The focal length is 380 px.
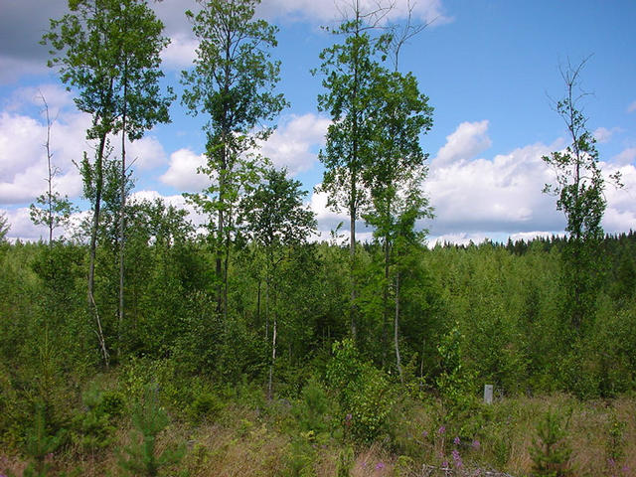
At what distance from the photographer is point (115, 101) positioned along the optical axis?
16.3 meters

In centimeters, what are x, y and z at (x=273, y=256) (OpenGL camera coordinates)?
(-206, -86, -1756)

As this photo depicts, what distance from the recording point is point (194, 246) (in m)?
17.4

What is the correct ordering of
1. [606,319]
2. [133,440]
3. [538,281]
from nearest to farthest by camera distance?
[133,440] < [606,319] < [538,281]

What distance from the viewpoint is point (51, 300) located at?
1588cm

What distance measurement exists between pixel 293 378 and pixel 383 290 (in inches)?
218

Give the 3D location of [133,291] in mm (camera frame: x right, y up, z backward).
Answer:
(-8886, -2563, -18141)

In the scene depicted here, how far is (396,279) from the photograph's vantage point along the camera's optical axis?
18.3 meters

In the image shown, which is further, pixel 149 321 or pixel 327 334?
pixel 327 334

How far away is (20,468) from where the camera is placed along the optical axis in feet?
15.0

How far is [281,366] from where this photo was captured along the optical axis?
727 inches

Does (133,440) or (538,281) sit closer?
(133,440)

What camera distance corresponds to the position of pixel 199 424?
8.18 metres

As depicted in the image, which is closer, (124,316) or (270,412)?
(270,412)

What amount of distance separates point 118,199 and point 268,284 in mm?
12276

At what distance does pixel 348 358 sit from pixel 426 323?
14.2m

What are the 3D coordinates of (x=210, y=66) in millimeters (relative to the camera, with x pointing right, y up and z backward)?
(-4589, 7338, -16016)

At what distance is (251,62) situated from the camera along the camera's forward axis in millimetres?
16109

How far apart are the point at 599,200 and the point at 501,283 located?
2809 centimetres

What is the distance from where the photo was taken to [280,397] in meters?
15.5

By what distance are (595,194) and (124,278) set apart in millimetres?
22301

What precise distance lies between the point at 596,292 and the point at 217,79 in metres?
19.2

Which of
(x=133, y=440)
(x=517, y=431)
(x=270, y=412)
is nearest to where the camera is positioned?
(x=133, y=440)
